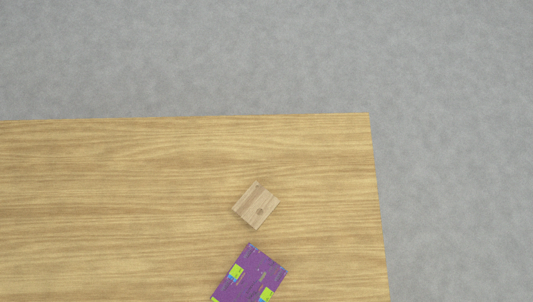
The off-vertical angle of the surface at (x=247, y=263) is 90 degrees.
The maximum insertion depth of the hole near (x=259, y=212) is 0.9 cm.
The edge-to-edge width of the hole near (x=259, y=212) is 1.9 cm.
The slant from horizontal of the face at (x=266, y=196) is 0 degrees.
